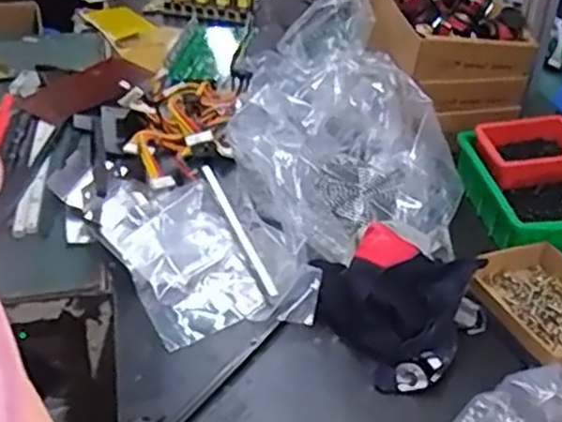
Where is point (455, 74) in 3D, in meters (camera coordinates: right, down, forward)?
(0.249, -0.195, 1.038)

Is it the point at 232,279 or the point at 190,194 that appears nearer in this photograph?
the point at 232,279

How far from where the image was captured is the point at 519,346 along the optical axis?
818mm

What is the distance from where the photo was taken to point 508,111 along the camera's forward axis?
1.10 metres

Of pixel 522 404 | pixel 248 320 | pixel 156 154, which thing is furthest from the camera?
pixel 156 154

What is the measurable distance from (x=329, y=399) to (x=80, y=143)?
1.817ft

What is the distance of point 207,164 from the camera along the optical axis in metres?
1.06

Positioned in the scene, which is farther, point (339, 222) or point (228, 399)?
point (339, 222)

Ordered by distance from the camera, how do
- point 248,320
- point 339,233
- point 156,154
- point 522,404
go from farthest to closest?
1. point 156,154
2. point 339,233
3. point 248,320
4. point 522,404

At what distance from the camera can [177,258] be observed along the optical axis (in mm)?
897

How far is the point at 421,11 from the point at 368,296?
0.53m

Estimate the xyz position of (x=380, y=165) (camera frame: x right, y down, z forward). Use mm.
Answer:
(142, -65, 1051)

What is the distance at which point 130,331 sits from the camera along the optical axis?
0.82m

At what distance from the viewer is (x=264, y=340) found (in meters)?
0.82

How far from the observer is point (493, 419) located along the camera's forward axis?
2.296 ft

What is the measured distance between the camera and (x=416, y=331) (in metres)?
0.78

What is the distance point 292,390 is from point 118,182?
39.3 cm

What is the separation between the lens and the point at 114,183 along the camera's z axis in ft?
3.29

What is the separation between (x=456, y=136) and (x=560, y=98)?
7.27 inches

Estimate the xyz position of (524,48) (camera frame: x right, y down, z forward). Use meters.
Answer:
(0.353, -0.237, 1.051)

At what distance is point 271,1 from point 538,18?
0.69 metres

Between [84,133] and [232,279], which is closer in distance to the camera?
[232,279]

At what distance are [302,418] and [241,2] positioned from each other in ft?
3.25
